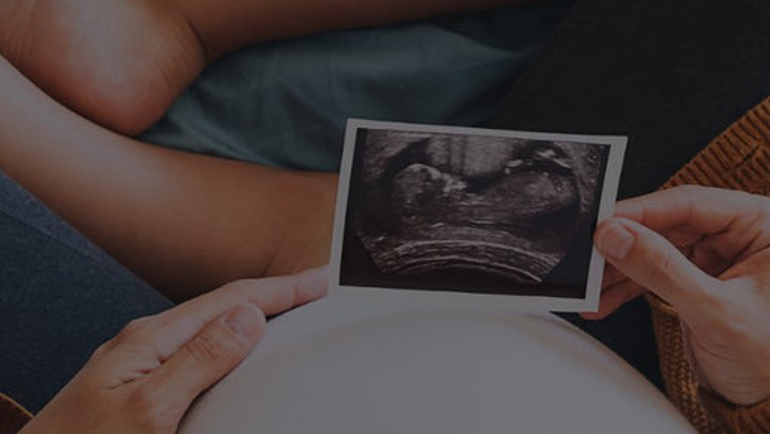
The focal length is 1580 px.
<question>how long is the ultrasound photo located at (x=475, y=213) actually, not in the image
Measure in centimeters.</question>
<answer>9.5</answer>
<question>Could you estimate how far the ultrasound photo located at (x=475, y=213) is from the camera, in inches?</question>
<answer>21.8</answer>
